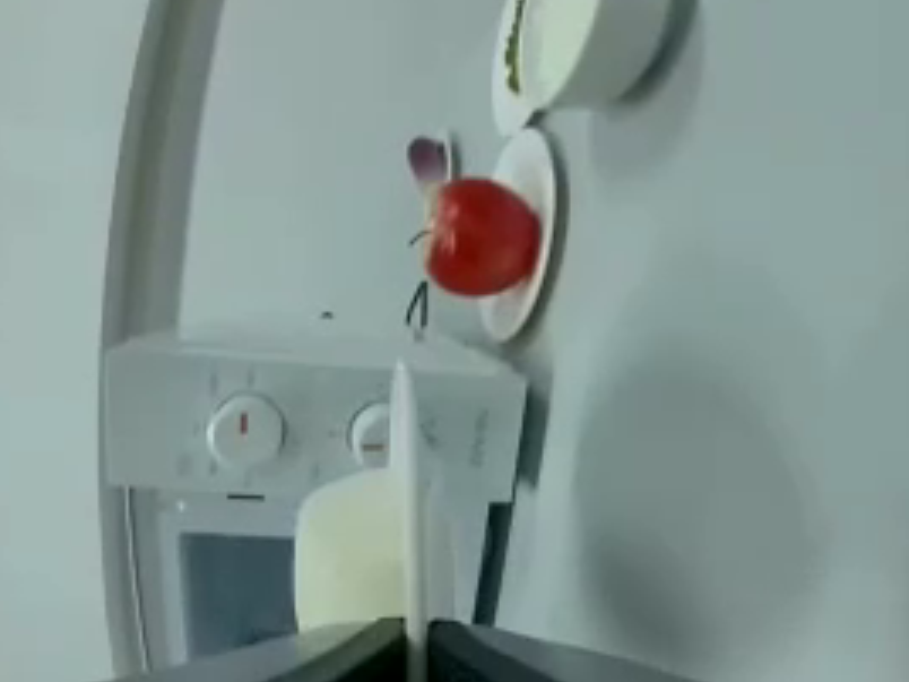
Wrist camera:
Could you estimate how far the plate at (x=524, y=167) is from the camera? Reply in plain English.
Depth: 35.0 cm.
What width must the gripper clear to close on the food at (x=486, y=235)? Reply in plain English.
Approximately 7.2 cm.
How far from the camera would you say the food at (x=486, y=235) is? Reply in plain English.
Approximately 31.6 cm.
